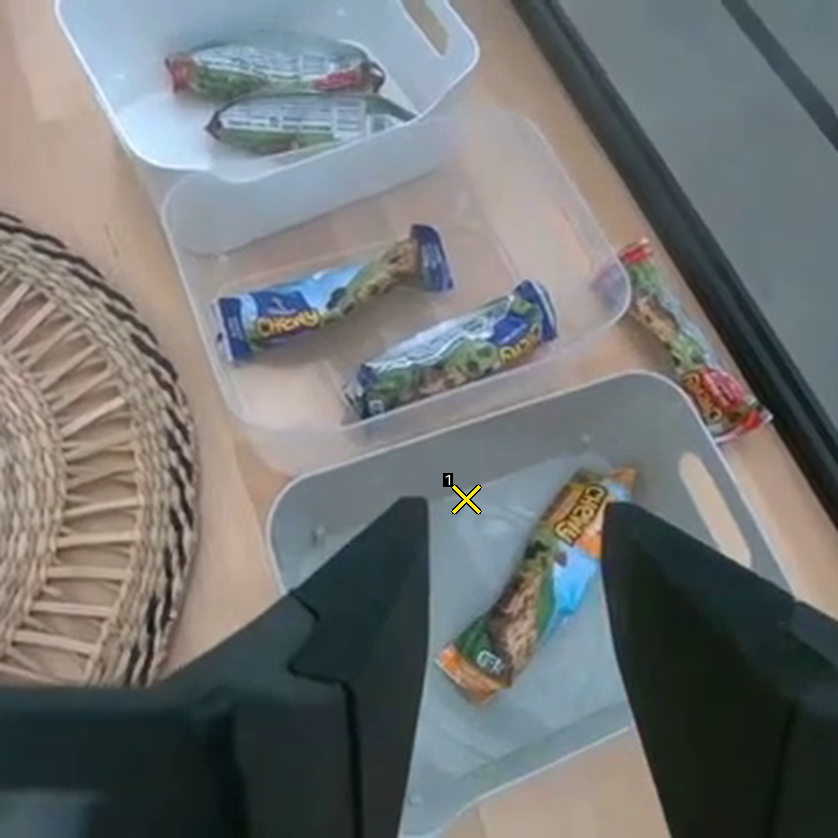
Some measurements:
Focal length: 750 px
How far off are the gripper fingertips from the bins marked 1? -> 0.276 m
